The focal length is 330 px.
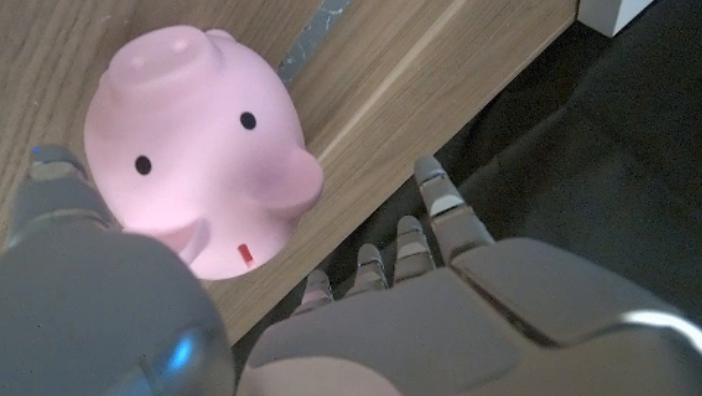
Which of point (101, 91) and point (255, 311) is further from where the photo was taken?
point (255, 311)

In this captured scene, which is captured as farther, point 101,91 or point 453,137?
point 453,137

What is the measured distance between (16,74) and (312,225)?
1.015ft

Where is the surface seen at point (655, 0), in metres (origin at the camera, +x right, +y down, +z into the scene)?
(0.298, -0.178, 0.384)

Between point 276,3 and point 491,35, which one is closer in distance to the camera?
point 276,3

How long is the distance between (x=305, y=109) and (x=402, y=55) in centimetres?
9.8

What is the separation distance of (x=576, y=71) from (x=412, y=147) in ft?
0.61

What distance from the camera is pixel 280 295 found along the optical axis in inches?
20.26

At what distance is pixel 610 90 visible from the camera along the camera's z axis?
38.0cm

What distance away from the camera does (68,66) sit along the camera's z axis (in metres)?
0.17

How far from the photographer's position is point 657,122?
13.95 inches

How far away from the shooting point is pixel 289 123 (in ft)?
0.55

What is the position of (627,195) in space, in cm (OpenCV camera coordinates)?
(25.8, 0.0, 35.0)

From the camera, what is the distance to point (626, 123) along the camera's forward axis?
36.6cm

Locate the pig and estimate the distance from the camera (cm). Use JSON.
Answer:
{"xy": [194, 135], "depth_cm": 13.7}

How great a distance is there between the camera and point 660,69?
1.198ft

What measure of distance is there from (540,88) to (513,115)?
36mm

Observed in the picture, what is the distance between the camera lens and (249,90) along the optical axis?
154 millimetres
